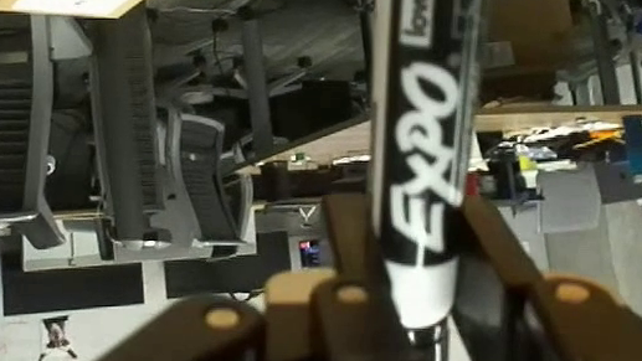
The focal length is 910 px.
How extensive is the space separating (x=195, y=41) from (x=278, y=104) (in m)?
0.548

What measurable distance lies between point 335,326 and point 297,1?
3.324m

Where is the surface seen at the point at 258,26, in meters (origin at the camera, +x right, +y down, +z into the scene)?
(-0.251, -0.619, 3.619)

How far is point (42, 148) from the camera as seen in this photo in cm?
187.0

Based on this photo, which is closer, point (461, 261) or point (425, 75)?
point (425, 75)

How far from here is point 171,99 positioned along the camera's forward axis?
3810 millimetres

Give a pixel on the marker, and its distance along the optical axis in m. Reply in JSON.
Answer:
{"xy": [440, 46], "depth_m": 0.141}

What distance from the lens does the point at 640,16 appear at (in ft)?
10.268

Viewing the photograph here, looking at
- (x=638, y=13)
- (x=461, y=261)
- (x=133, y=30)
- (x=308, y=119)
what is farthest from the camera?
(x=308, y=119)

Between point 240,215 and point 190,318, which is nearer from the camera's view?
point 190,318

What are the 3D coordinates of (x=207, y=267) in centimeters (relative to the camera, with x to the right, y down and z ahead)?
(-55.1, 41.9, 440.6)

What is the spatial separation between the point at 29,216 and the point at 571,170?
2722mm

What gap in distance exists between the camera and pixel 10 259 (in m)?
4.036

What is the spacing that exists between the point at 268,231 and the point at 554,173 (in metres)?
1.377

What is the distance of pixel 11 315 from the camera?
400.8cm

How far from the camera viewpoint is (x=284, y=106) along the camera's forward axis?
13.554 feet

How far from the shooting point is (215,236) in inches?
140.43

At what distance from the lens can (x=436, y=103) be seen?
144 mm
